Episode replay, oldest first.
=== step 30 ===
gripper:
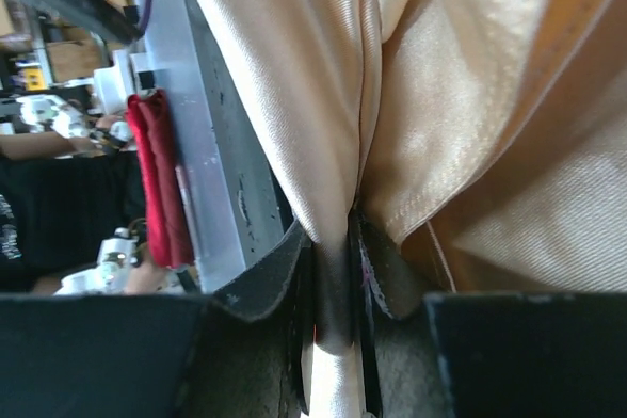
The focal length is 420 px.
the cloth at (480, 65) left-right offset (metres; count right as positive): +0.030
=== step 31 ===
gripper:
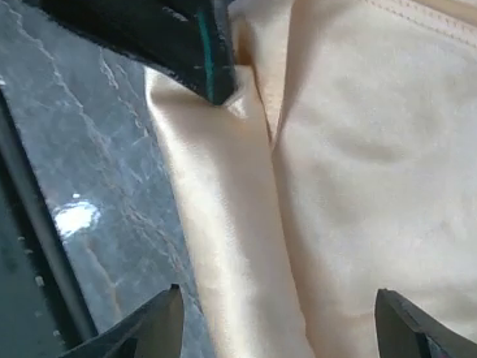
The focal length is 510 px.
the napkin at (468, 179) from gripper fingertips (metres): 0.102
